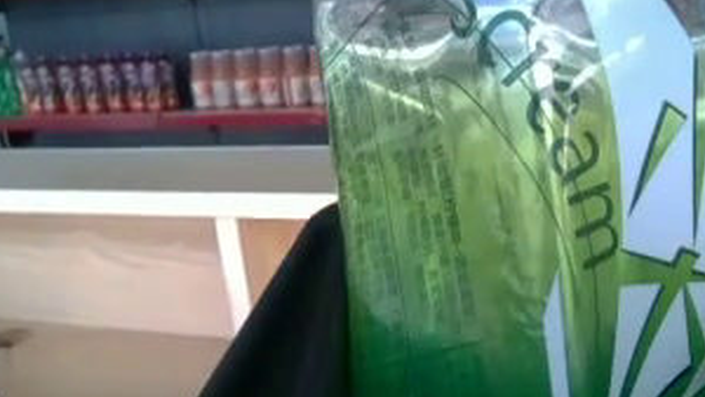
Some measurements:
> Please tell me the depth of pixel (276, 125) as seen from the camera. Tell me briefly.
The camera is 2.36 m from pixel (276, 125).
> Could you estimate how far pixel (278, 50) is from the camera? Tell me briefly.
Maybe 2.25 m.
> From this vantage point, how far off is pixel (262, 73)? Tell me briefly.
Pixel (262, 73) sits about 2.29 m away.
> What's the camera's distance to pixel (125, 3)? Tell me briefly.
Its depth is about 2.57 m.
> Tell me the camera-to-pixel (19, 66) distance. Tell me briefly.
That's 2.49 m.
